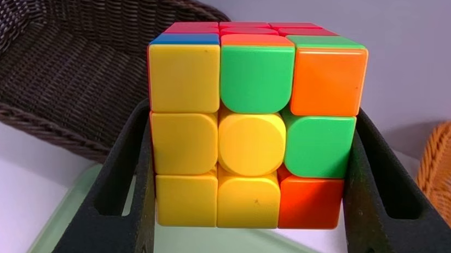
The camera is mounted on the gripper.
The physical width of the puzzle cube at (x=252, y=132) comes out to 2.0 centimetres.
